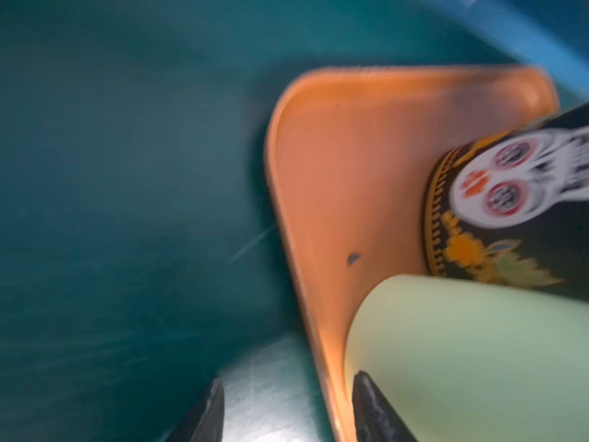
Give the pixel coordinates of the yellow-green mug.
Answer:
(493, 355)

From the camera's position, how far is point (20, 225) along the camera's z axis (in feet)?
0.24

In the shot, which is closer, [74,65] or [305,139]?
[74,65]

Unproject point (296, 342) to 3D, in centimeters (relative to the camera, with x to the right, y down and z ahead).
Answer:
(0.1, 5.4, 11.3)

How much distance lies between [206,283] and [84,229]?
0.04 m

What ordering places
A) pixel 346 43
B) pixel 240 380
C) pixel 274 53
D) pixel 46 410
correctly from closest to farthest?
pixel 46 410 < pixel 240 380 < pixel 274 53 < pixel 346 43

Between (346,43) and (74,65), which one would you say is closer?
(74,65)

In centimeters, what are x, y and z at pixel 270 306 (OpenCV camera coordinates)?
(-1.1, 3.6, 10.8)

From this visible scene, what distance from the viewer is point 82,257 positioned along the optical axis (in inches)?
3.12

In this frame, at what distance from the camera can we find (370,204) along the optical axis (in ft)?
0.46

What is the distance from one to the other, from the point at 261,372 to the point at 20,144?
0.371ft

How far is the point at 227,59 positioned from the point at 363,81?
71 mm

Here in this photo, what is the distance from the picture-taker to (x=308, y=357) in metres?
0.12

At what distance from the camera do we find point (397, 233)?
146 mm

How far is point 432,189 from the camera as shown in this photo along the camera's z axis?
0.505ft

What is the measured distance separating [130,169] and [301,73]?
8.7 centimetres

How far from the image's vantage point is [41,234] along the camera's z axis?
7.5cm

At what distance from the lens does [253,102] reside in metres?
0.11
